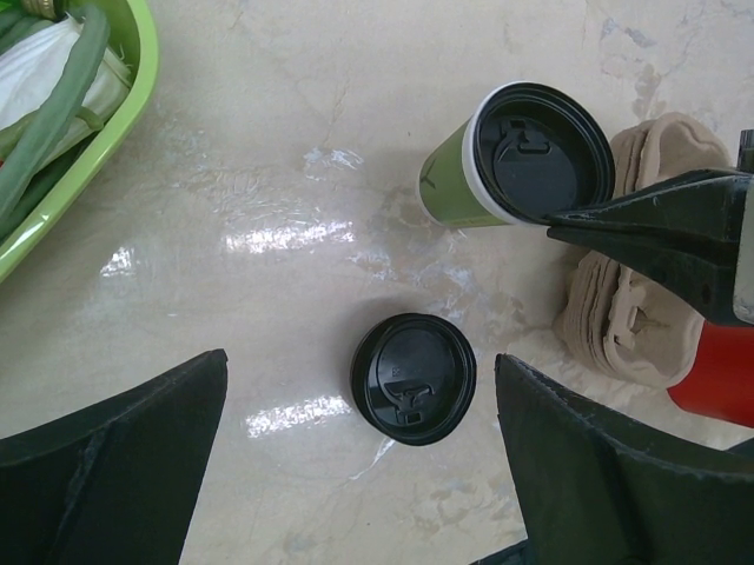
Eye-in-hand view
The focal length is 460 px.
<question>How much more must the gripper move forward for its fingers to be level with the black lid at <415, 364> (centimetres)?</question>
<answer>10.0 cm</answer>
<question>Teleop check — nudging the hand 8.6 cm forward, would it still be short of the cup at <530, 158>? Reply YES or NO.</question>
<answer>YES</answer>
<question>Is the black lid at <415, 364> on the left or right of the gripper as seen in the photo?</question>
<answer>right</answer>
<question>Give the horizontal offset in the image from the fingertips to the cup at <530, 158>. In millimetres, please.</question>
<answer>98 mm to the right</answer>
